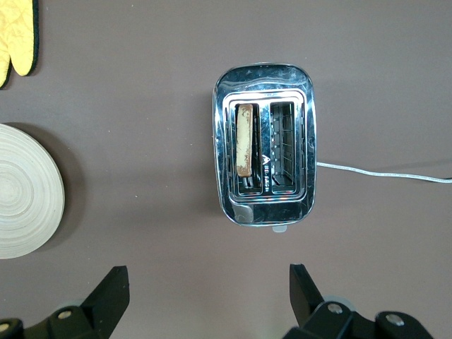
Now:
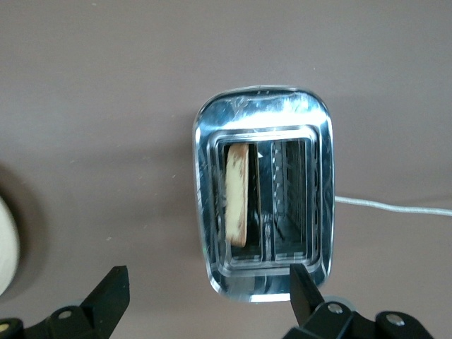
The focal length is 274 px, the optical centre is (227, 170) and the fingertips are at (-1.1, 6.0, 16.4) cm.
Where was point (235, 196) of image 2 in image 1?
[243, 136]
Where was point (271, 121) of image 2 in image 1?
[270, 87]
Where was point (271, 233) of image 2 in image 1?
[269, 172]
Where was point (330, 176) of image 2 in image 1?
[313, 130]
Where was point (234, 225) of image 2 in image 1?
[242, 159]
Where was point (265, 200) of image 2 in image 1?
[264, 146]
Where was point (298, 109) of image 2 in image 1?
[289, 79]
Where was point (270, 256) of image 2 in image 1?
[268, 189]
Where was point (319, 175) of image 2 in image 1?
[304, 129]
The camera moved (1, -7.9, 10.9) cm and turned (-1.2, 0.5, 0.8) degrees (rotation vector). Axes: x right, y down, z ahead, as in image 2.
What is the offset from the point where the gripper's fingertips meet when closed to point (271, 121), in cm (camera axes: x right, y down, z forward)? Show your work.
In image 1: (270, 87)
Lens distortion: small
Corrected for the turn = (270, 87) rotated by (1.2, -0.5, -0.8) degrees = (267, 80)
Disparity in y = 80 − 121 = -41 px
Pixels from centre = 80 − 170 = -90 px
Depth = (focal length × move down − pixels from centre × move ahead) ÷ disparity = (274 × (-7.9) − (-90) × 10.9) ÷ (-41) = (-2164.6 − (-981)) ÷ (-41) = -1183.6 ÷ (-41) = 28.9 cm
Right of the camera = (x − centre x) × depth ÷ focal length = (271 − 227) × 28.9 ÷ 274 = 4.6 cm
Down from the camera = (y − centre y) × depth ÷ focal length = (121 − 170) × 28.9 ÷ 274 = -5.2 cm
Offset = (right, down, depth) − fingertips = (4.6, -5.2, 28.9) − (-1.1, 6.0, 16.4) = (5.7, -11.2, 12.5) cm
Between the fingers? no
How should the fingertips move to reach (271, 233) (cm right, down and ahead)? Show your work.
In image 1: (269, 172)
Lens distortion: small
Corrected for the turn = (269, 172) rotated by (1.2, -0.5, -0.8) degrees = (267, 166)
Disparity in y = 166 − 233 = -67 px
Pixels from centre = 166 − 170 = -4 px
Depth = (focal length × move down − pixels from centre × move ahead) ÷ disparity = (274 × (-7.9) − (-4) × 10.9) ÷ (-67) = (-2164.6 − (-43.6)) ÷ (-67) = -2121 ÷ (-67) = 31.7 cm
Right of the camera = (x − centre x) × depth ÷ focal length = (271 − 227) × 31.7 ÷ 274 = 5.1 cm
Down from the camera = (y − centre y) × depth ÷ focal length = (233 − 170) × 31.7 ÷ 274 = 7.3 cm
Offset = (right, down, depth) − fingertips = (5.1, 7.3, 31.7) − (-1.1, 6.0, 16.4) = (6.2, 1.3, 15.3) cm
Between the fingers? no
